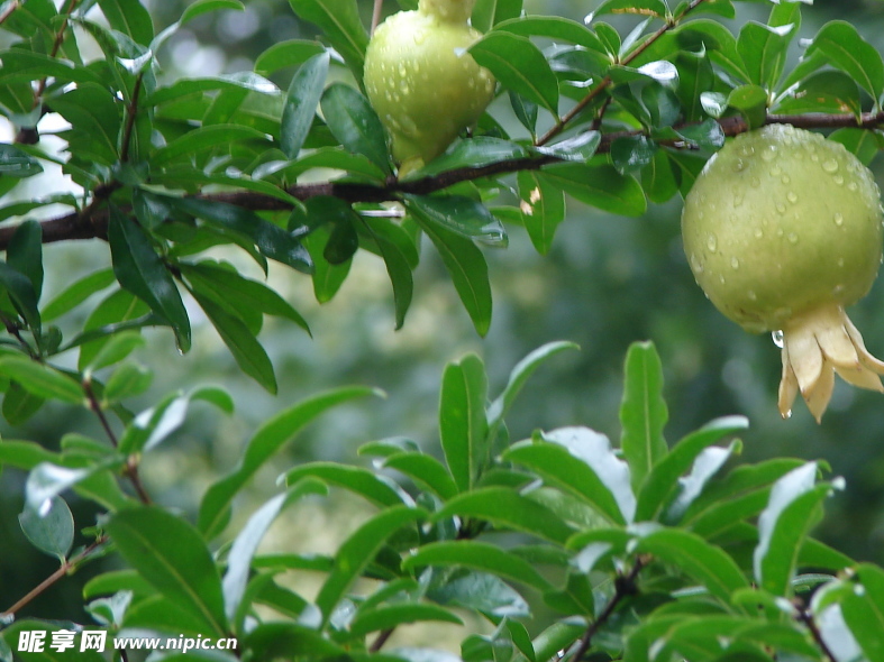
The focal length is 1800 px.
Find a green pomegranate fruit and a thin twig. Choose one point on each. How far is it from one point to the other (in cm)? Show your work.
Green pomegranate fruit: at (789, 253), depth: about 53.3 cm
Thin twig: at (622, 62), depth: about 55.1 cm
Difference across the image: about 7.6 cm
Depth difference = 55.1 - 53.3 = 1.8 cm
Distance = sqrt(difference across the image^2 + depth difference^2) = sqrt(7.6^2 + 1.8^2) = 7.8 cm
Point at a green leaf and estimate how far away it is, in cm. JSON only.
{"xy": [267, 451], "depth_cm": 43.6}
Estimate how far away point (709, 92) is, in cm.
56.3
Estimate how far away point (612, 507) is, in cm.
46.9
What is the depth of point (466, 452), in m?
0.503
